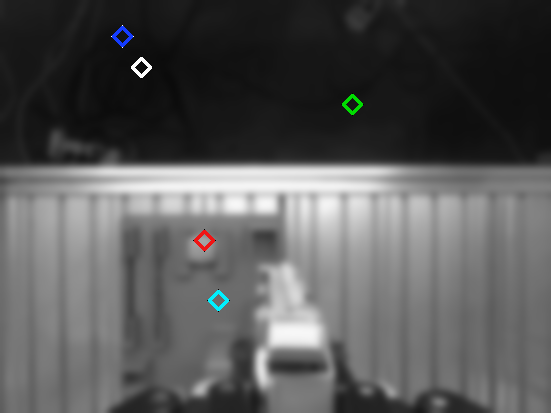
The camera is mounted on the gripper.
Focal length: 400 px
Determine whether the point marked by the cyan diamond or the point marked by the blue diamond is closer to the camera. point marked by the cyan diamond
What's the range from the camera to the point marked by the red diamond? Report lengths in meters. 0.481
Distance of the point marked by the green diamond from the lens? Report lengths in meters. 1.345
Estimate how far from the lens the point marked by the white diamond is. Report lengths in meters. 1.298
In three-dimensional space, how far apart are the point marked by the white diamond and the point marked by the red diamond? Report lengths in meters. 1.024
